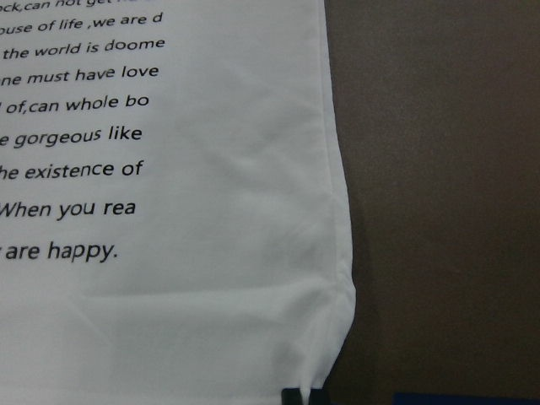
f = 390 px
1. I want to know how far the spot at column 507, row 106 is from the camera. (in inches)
8.1 inches
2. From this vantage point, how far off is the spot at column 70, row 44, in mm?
253 millimetres
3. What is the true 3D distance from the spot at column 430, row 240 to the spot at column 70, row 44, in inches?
9.8 inches
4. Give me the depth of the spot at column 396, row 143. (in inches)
8.0 inches
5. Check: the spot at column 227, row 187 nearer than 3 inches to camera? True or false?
false
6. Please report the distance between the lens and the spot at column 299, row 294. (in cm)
17.2 centimetres
